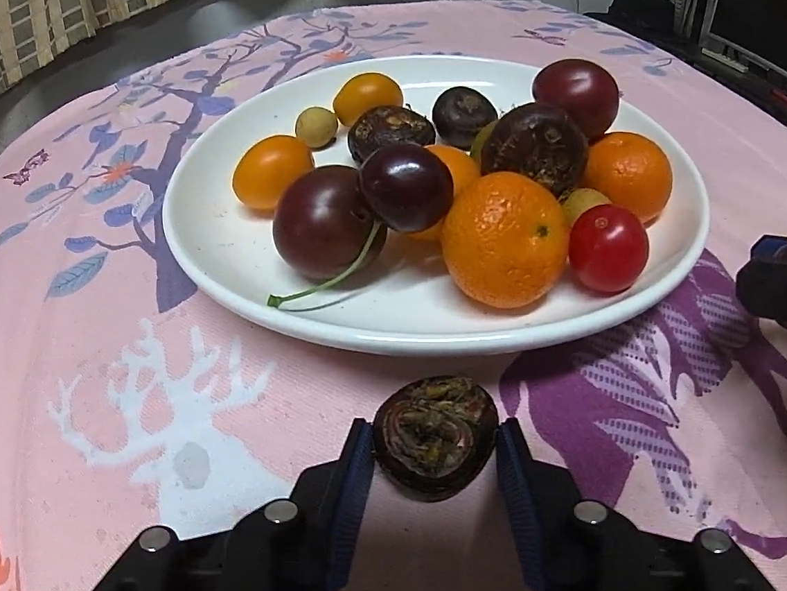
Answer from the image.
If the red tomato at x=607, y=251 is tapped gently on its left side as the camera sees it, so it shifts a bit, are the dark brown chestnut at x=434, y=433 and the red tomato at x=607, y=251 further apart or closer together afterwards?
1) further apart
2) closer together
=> 1
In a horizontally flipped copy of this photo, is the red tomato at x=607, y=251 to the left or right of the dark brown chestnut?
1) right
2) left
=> 2
